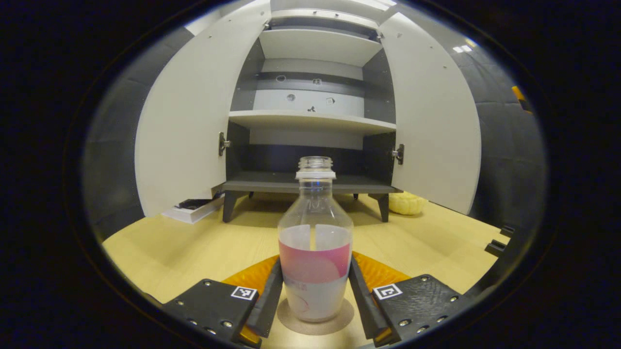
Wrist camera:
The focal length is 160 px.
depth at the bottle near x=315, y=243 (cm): 9.7
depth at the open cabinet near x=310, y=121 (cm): 41.9
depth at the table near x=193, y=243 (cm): 26.9
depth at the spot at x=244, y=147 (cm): 52.2
